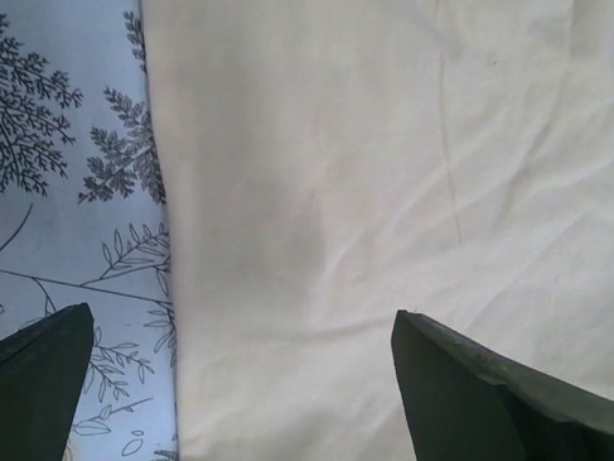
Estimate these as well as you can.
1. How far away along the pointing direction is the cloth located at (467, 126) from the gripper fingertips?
7.4 cm
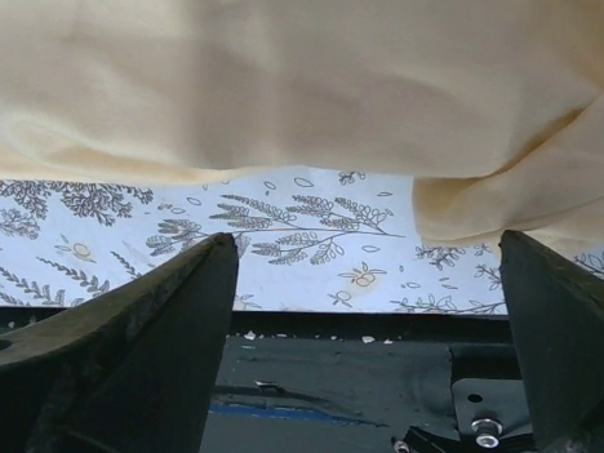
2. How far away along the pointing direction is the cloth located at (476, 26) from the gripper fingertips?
4.1 cm
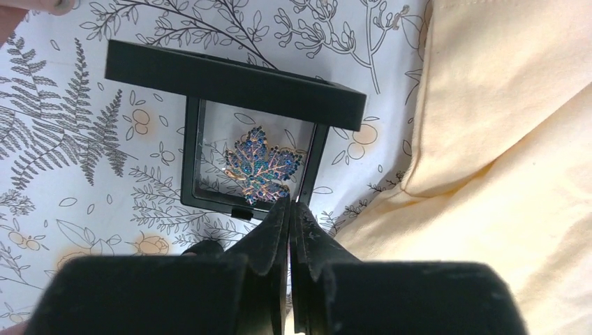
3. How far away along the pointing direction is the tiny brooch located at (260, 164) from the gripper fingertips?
1.8 cm
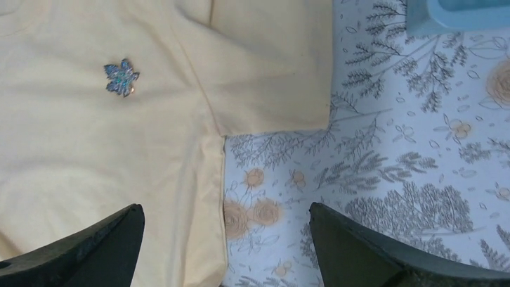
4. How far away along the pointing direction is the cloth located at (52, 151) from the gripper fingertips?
18.5 cm
